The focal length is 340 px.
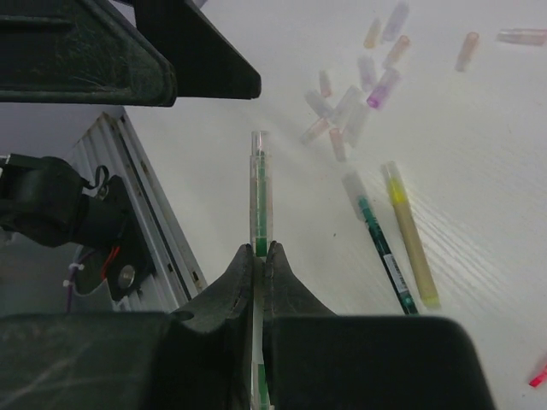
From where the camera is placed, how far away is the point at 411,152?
0.285 meters

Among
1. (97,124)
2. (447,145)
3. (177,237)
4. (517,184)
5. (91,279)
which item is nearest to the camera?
(517,184)

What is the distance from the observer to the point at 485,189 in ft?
0.801

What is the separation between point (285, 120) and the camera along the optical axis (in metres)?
0.378

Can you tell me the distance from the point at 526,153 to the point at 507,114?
0.037 m

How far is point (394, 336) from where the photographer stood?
34 millimetres

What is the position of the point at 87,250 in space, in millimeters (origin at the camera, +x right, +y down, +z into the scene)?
(-273, 64, 487)

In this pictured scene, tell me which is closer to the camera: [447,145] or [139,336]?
[139,336]

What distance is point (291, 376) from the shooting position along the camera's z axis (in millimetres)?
31

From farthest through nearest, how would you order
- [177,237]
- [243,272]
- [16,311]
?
[16,311] > [177,237] > [243,272]

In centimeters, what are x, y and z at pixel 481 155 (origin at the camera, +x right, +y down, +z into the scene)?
(15.7, -3.9, 25.4)

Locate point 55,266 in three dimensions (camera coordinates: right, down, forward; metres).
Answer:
(-0.342, 0.094, 0.522)

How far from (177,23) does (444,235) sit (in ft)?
0.742

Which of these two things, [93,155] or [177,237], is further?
[93,155]

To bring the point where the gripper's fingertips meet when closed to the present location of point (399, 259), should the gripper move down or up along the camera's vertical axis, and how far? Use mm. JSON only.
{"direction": "down", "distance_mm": 21}

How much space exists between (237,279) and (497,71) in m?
0.288

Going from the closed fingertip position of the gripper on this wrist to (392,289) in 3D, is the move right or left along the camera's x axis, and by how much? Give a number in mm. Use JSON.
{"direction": "right", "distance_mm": 94}

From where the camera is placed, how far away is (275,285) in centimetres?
9.5

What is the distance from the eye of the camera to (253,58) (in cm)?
45.3

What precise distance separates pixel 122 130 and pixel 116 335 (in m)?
0.619

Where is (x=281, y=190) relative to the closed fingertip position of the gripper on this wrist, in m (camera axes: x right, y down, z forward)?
(0.012, -0.036, 0.196)

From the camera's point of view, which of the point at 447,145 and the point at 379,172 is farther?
the point at 379,172

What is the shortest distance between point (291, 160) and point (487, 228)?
7.43 inches

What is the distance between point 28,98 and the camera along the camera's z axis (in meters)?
0.111

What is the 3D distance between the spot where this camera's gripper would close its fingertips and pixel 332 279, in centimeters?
14.9

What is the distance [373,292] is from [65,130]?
24.79 inches

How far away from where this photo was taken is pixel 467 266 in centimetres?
23.2
